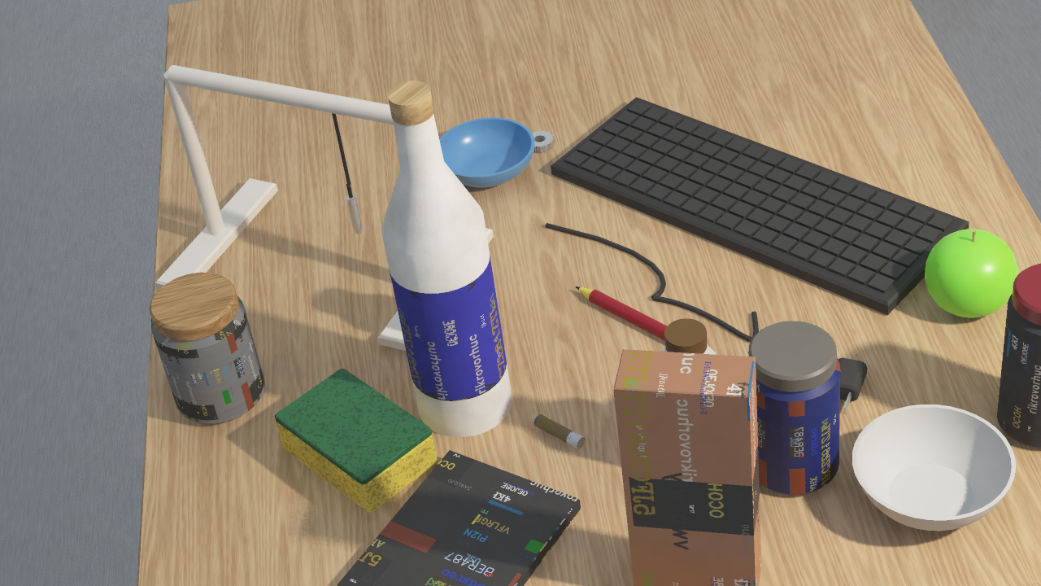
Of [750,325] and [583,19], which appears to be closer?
[750,325]

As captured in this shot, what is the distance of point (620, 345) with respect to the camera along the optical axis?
143.2 cm

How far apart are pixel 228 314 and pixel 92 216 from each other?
4.674 ft

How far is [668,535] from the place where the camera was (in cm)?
118.3

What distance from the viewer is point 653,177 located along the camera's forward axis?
1.572m

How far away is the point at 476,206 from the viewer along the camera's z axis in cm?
127.4

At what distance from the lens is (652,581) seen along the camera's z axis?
1.219 m

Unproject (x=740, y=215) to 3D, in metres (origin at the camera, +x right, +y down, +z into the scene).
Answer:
(0.192, -0.068, 1.517)

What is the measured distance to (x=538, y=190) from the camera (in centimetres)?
160.3

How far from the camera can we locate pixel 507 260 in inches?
60.32

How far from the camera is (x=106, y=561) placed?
2155 millimetres

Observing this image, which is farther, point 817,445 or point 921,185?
point 921,185

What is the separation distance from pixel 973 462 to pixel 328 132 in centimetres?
73.7

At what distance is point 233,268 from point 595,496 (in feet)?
1.455

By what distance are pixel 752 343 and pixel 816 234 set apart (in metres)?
0.276

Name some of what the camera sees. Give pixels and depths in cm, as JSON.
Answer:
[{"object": "battery", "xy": [559, 431], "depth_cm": 135.0}, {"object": "jar", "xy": [206, 347], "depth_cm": 135.5}]

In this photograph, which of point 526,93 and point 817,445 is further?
point 526,93

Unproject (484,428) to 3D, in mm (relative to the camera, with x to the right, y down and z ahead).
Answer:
(-29, 107, 1370)
